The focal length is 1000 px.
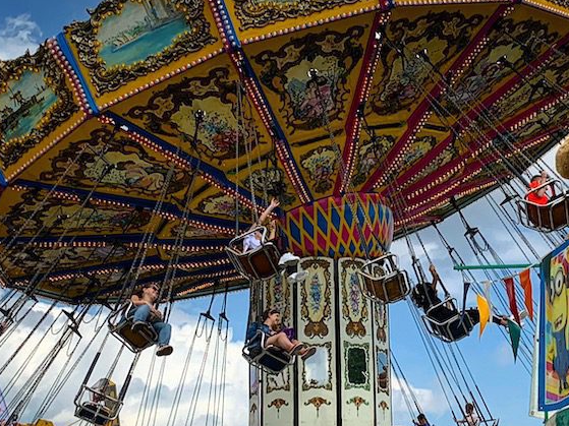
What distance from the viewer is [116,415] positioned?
13243 millimetres

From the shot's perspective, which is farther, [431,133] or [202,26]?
[431,133]

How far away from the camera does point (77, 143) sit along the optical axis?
1402cm

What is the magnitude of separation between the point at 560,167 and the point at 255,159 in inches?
393

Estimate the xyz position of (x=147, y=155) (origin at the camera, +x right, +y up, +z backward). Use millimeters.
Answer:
(-1972, 837, -14581)

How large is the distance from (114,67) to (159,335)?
11.5ft

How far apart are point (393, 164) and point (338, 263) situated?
1915mm

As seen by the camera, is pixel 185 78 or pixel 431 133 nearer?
pixel 185 78

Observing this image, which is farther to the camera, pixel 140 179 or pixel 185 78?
pixel 140 179

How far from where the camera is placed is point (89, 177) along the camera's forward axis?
15.3 meters

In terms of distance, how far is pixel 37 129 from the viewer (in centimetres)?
1373

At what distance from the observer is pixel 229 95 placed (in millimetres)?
13642

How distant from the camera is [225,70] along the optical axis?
13.1 meters

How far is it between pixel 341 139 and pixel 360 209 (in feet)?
3.76

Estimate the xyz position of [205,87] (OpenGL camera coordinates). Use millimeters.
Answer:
(-1050, 1664, -13397)

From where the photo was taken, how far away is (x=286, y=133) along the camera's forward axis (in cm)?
1441

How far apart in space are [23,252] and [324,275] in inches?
234

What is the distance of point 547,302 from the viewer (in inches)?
299

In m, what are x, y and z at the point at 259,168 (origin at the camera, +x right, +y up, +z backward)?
(-0.38, 0.68, -15.13)

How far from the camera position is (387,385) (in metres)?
15.0

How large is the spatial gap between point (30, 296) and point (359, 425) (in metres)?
6.99
